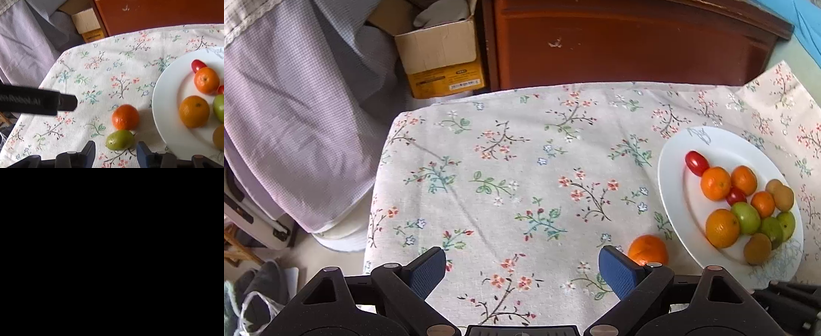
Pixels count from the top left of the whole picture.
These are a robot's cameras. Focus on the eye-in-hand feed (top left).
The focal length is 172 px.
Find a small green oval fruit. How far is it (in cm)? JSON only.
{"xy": [119, 139], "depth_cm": 18.0}
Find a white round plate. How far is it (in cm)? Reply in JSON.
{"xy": [165, 120], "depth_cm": 18.2}
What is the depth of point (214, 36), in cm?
26.2
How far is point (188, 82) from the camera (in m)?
0.214
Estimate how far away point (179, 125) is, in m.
0.175
